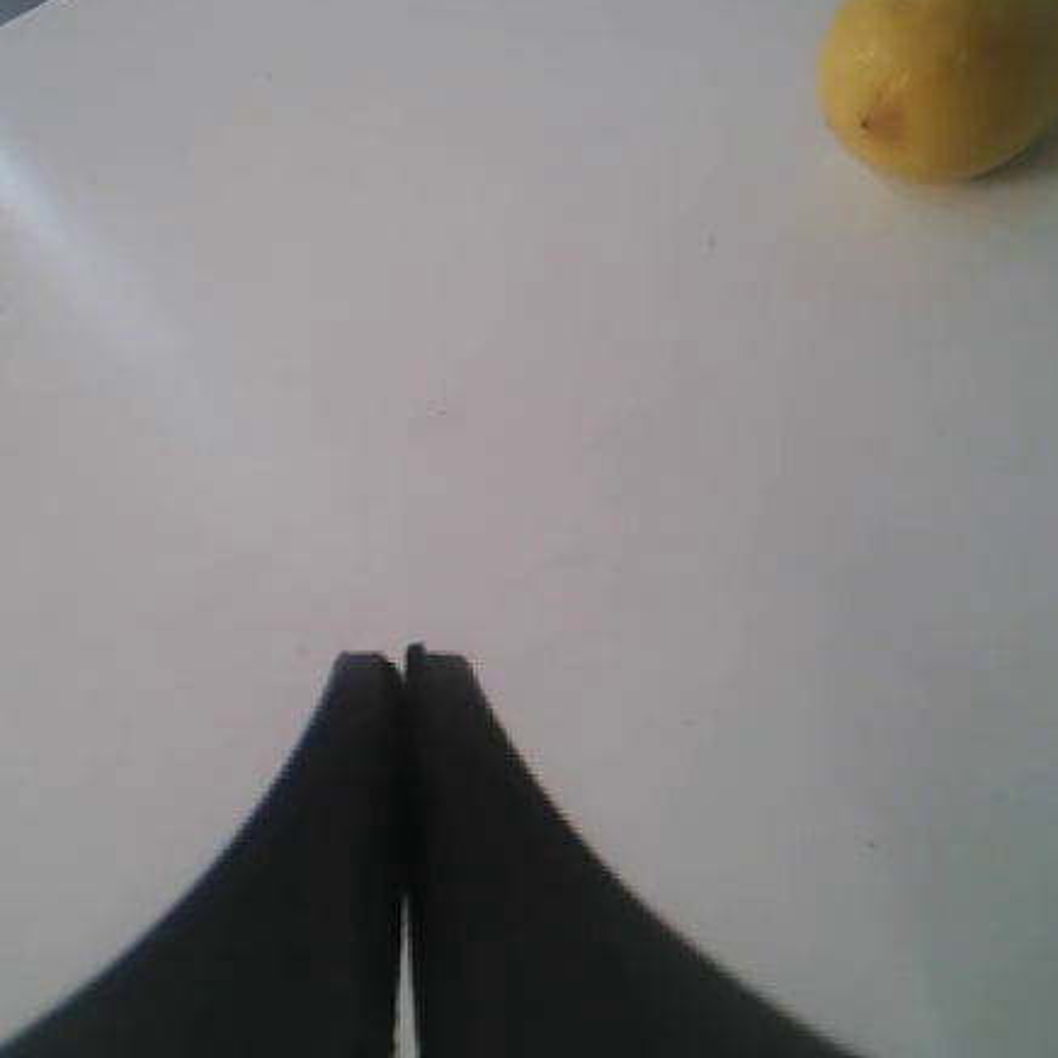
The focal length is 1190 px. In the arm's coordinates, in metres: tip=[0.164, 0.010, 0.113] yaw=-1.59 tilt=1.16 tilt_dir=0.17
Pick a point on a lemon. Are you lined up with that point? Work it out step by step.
Lemon: pixel (952, 52)
Going straight down, the gripper lands: below the picture
Offset right in the picture ~ 0.101 m
Offset up in the picture ~ 0.185 m
Picture right, in the arm's axes = (cos(yaw), sin(yaw)) = (cos(-1.59), sin(-1.59)) = (-0.019, -1.000)
Picture up, in the arm's axes = (-sin(yaw), cos(yaw)) = (1.000, -0.019)
Move = offset right * picture right + offset up * picture up = 0.101 * (-0.019, -1.000) + 0.185 * (1.000, -0.019) = (0.183, -0.105) m
Target = tip + move = (0.164, 0.010) + (0.183, -0.105) = (0.347, -0.095) m
Length of the move = sqrt(0.183**2 + (-0.105)**2) = 0.211 m
Lined up (within 0.02 m)? 0.211 >= 0.02, so no
